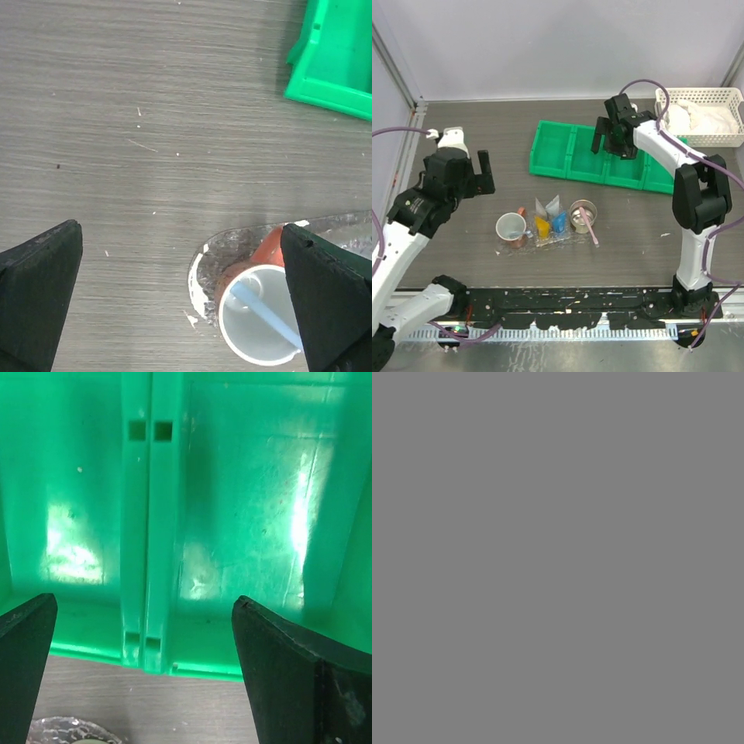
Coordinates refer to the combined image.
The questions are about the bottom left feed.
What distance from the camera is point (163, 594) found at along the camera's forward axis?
0.161 metres

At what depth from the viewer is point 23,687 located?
107mm

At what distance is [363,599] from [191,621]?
0.101 meters

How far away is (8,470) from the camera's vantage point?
0.203 meters

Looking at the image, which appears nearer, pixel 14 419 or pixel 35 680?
pixel 35 680

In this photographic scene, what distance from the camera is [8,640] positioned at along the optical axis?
0.314ft

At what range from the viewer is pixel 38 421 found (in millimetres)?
192

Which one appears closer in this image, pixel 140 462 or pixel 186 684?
pixel 140 462

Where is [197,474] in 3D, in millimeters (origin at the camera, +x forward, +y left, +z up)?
(199, -6, 49)

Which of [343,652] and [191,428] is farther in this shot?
[191,428]

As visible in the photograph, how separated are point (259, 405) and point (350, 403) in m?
0.045

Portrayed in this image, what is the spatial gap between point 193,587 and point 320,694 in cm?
15.0

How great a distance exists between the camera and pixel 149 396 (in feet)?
0.417

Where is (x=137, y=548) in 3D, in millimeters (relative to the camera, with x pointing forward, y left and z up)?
(153, 23, 4)

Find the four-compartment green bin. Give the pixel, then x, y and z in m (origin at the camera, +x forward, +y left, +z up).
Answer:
(137, 527), at (0.149, 0.022, 0.014)

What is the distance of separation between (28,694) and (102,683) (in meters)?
0.157

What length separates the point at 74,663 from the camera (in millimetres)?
256

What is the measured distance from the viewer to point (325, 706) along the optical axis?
0.077 m
